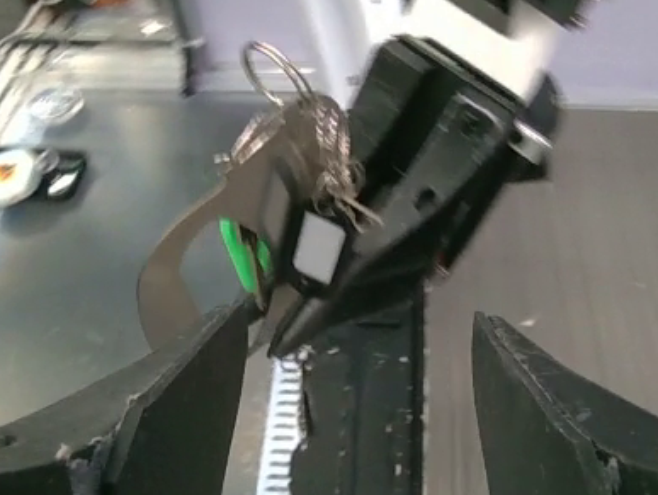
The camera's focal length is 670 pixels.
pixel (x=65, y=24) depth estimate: 100.2 centimetres
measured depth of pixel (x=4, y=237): 74.8 centimetres
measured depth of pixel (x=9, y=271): 71.9 centimetres
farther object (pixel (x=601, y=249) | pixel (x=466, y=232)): pixel (x=601, y=249)
